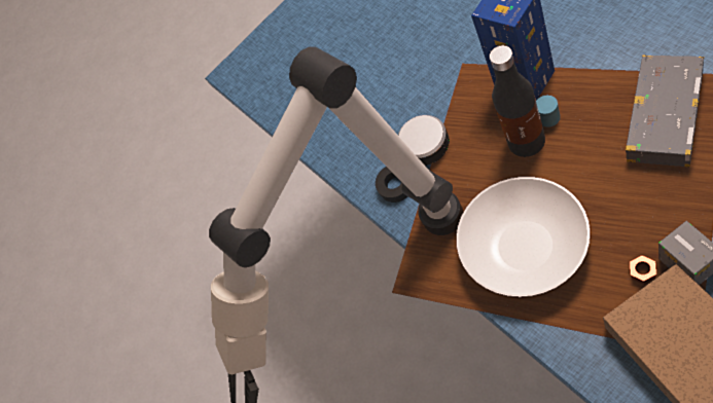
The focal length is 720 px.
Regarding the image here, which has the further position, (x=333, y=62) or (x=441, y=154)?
(x=441, y=154)

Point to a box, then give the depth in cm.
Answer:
(515, 30), 105.0 cm

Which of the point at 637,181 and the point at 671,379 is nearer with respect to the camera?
the point at 671,379

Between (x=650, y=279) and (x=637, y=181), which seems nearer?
(x=650, y=279)

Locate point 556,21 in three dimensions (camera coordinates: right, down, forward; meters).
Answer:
(0.351, -0.318, 1.270)

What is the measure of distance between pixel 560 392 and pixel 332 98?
1282mm

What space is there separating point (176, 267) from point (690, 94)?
1754 mm

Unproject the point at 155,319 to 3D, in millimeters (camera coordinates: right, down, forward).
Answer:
(-651, 382, 2327)

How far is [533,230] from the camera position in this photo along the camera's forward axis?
1103mm

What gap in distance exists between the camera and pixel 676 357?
3.005ft

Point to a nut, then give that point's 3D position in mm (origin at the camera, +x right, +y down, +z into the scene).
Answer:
(644, 262), at (401, 85, 1016)

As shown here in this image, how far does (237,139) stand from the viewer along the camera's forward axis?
8.402 ft

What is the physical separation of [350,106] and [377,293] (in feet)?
4.331

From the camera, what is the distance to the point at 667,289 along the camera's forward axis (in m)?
0.956

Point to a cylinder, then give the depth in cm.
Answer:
[548,110], 114.6 cm

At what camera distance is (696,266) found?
0.946m

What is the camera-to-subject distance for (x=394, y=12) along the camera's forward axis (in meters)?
1.415

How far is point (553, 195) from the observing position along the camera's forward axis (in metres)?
1.092

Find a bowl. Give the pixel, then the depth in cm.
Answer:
[523,236], 110.4 cm

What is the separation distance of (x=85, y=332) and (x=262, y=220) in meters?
1.794

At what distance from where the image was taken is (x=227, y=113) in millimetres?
2636
